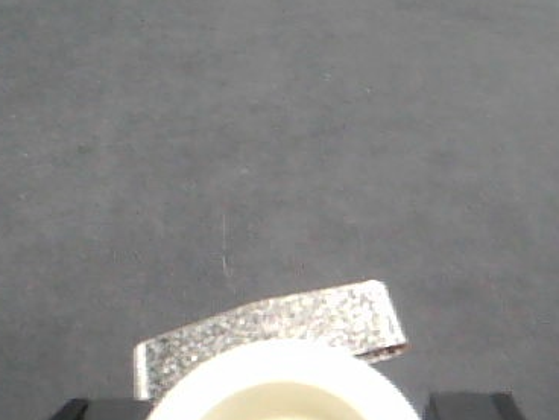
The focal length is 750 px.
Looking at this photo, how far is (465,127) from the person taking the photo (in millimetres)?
572

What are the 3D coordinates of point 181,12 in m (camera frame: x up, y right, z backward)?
(0.183, -0.091, -0.702)

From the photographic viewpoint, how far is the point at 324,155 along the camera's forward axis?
562 mm

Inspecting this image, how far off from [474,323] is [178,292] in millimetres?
186

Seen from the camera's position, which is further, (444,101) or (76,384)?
(444,101)

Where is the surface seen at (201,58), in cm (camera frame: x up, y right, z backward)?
(13.1, -6.8, -65.5)

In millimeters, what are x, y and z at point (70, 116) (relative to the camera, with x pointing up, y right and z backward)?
(76, -169, -610)

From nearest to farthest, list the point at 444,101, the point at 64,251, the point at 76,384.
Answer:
the point at 76,384 < the point at 64,251 < the point at 444,101

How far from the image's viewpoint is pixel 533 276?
47.4cm

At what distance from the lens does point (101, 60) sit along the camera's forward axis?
66.0cm

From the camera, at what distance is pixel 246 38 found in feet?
2.202

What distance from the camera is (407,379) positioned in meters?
0.427

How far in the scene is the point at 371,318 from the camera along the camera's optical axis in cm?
22.1

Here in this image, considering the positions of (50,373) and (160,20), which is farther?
(160,20)

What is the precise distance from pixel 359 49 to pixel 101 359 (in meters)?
0.351

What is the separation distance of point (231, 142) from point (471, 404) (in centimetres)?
48.3

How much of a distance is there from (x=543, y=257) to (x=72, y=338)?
0.992 ft

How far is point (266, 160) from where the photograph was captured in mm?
563

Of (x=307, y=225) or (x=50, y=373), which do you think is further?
(x=307, y=225)

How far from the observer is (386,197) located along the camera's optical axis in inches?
20.86

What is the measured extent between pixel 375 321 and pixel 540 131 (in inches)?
15.45

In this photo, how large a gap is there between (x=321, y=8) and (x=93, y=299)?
360mm

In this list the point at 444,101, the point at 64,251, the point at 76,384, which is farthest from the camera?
the point at 444,101
